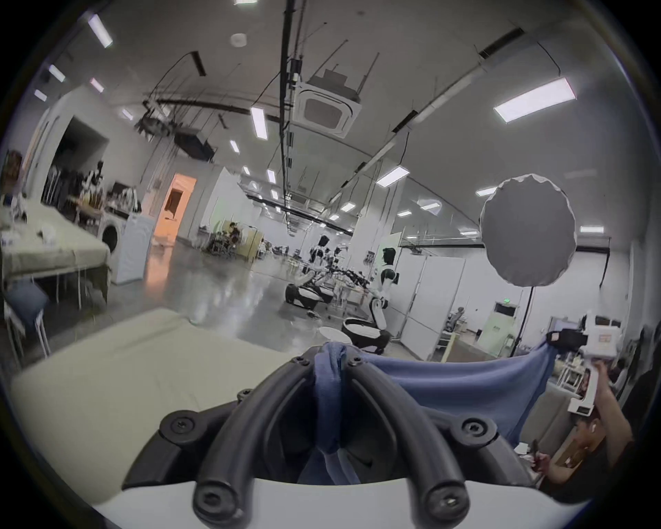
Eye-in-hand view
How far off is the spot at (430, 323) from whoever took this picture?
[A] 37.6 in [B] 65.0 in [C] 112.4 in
C
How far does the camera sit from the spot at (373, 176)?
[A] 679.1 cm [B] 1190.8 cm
A
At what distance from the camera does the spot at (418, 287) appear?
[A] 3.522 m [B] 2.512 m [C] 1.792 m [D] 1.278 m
A
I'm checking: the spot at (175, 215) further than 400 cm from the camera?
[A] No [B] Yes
B
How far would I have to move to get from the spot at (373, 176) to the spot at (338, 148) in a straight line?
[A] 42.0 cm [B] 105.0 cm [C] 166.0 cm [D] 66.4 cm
C
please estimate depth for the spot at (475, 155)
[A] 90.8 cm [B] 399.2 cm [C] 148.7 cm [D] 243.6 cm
B
